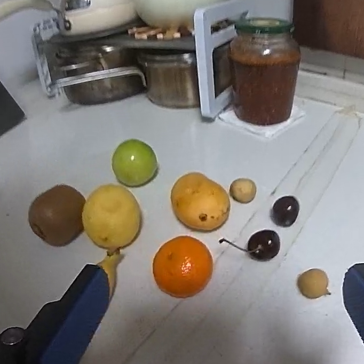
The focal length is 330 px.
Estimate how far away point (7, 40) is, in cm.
53.4
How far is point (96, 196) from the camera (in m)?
0.282
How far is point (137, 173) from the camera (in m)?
0.352
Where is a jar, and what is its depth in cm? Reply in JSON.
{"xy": [265, 72], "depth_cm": 42.0}
